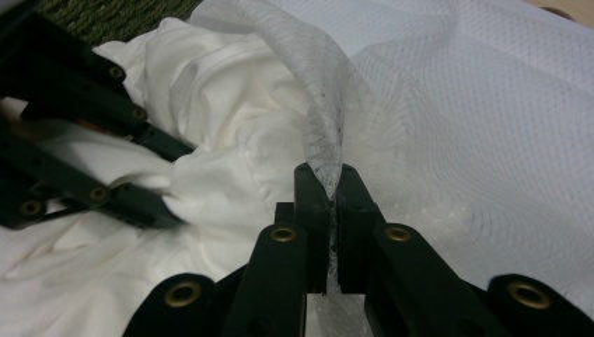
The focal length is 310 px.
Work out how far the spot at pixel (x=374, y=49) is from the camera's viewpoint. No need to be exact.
I'd estimate 27 cm.
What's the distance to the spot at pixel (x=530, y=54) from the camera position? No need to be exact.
Roughly 26 cm from the viewpoint.
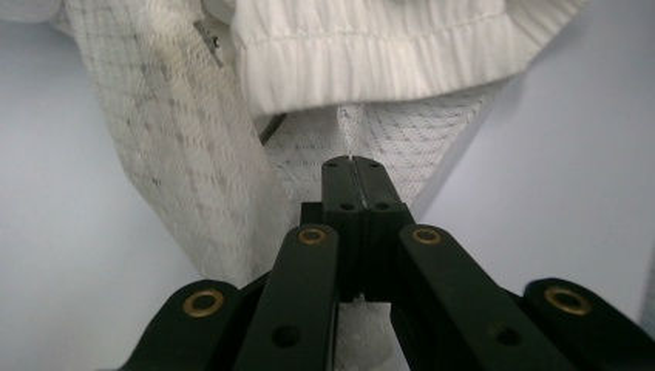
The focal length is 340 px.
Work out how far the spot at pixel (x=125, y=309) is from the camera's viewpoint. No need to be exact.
I'd estimate 11 cm.
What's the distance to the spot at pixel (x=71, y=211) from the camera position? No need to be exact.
Roughly 12 cm from the viewpoint.
